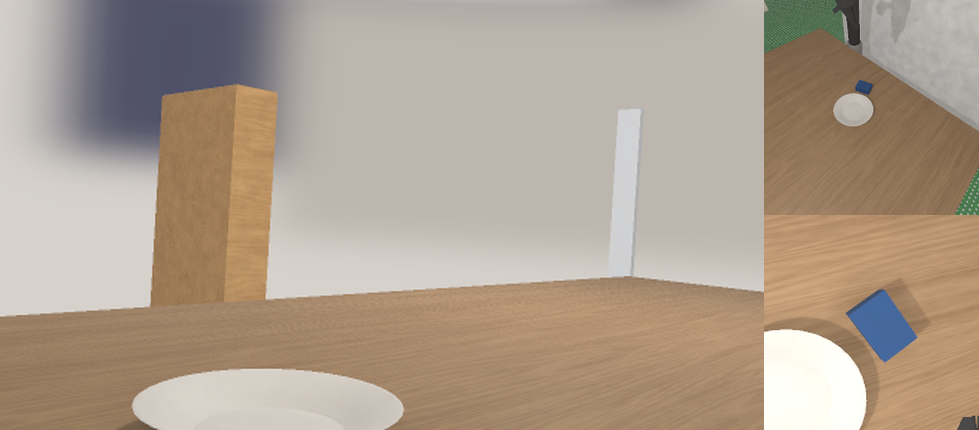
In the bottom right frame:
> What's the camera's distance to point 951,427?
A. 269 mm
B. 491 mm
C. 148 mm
B. 491 mm
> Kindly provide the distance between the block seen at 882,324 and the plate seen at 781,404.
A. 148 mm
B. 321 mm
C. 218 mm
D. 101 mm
A. 148 mm
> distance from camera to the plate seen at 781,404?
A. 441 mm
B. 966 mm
A. 441 mm
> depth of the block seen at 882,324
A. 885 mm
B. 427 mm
B. 427 mm
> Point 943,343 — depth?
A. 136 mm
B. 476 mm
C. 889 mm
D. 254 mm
B. 476 mm
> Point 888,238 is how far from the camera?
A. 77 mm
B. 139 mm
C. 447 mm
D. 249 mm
C. 447 mm
